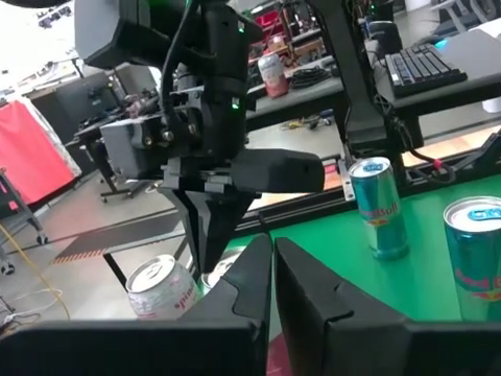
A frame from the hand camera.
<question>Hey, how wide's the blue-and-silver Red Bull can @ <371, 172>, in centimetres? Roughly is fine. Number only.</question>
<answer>5</answer>
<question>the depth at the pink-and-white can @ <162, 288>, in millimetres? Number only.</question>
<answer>318</answer>
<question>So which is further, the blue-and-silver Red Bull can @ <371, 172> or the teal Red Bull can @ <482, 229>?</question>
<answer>blue-and-silver Red Bull can</answer>
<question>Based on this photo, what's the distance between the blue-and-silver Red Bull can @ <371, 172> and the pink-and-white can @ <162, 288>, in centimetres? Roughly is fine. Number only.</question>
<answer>28</answer>
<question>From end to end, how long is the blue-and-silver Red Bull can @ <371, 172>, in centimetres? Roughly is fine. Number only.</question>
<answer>14</answer>
